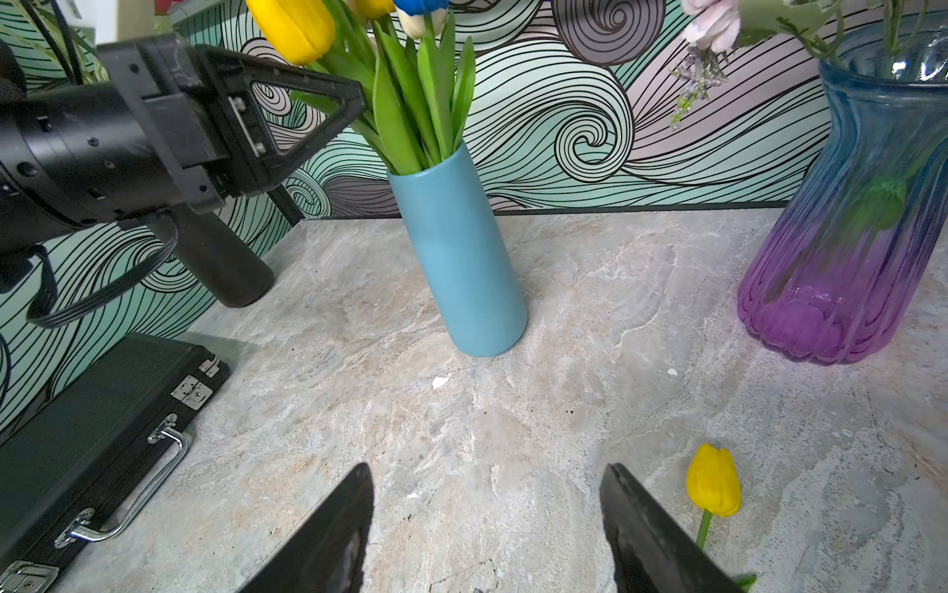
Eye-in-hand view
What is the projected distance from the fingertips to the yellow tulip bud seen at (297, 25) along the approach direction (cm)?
15.5 cm
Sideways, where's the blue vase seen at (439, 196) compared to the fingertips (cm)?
3.7 cm left
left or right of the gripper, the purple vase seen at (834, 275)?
right
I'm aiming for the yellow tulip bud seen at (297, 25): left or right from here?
left
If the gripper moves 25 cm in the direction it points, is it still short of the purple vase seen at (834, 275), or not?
no
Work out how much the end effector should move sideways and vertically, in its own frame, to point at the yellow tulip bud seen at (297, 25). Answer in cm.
10.1 cm left, then 12.8 cm up
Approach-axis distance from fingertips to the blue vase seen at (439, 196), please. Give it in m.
0.211 m
